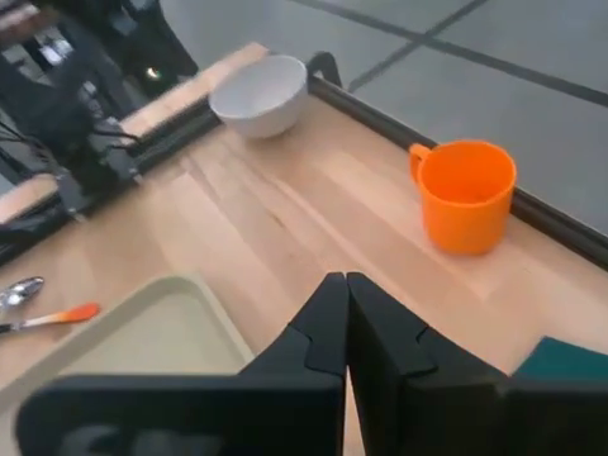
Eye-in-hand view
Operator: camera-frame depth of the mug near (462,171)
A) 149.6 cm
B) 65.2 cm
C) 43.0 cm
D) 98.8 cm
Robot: C)
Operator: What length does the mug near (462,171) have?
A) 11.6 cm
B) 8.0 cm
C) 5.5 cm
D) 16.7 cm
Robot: A)
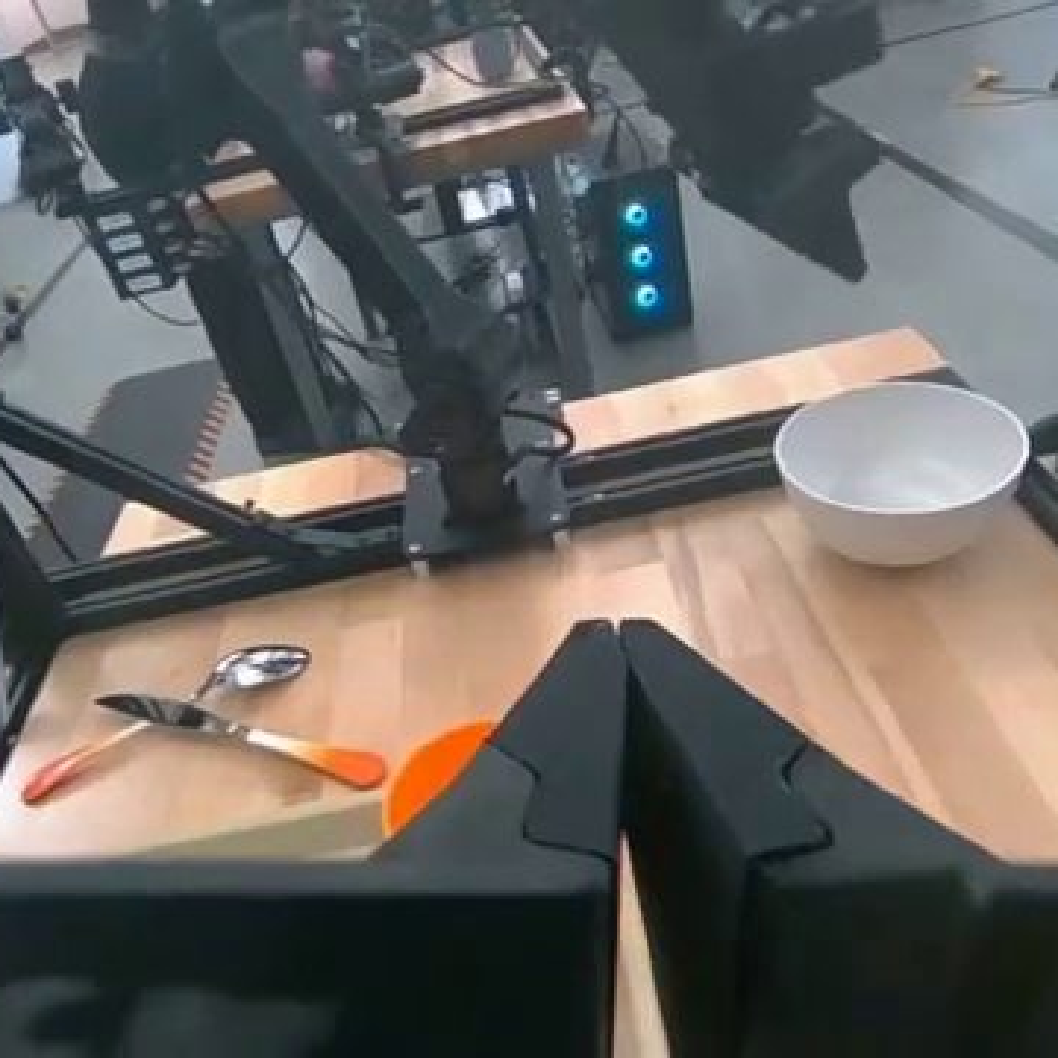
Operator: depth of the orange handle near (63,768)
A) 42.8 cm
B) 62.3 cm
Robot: B)
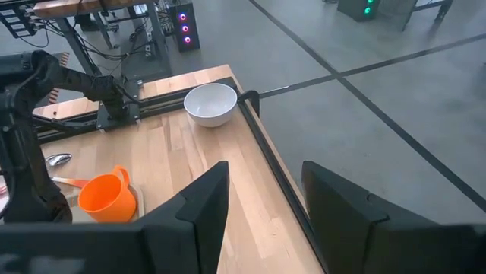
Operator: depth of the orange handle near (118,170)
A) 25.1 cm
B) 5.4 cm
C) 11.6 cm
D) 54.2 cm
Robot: D)
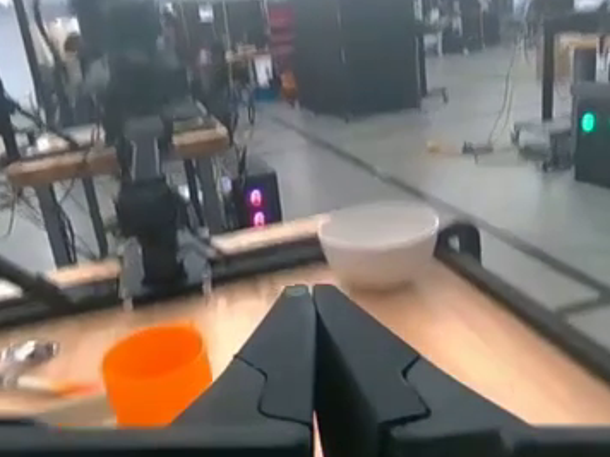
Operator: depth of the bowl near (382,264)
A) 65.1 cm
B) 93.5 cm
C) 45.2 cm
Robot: A)
